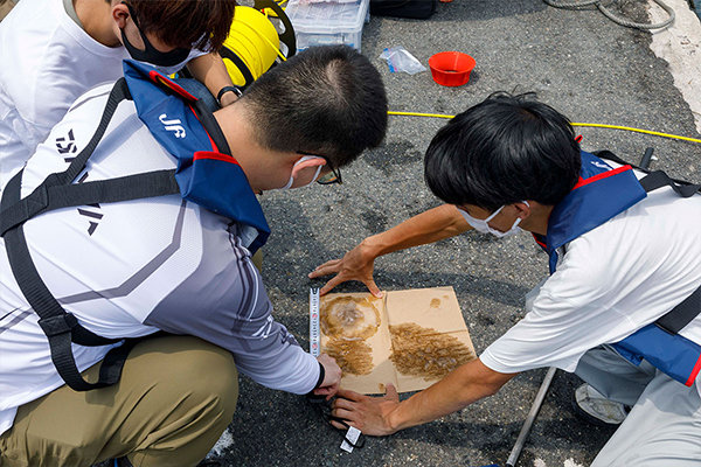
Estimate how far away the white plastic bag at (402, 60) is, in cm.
425.0
